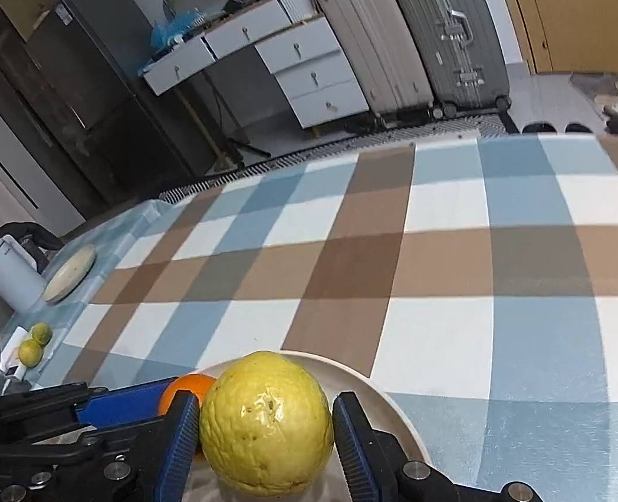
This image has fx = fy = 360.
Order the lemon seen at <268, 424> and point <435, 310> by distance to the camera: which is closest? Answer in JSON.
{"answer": "lemon seen at <268, 424>"}
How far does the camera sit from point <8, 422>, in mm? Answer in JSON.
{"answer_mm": 116}
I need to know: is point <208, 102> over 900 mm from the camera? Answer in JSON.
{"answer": true}
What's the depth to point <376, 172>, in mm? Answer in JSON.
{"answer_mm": 354}
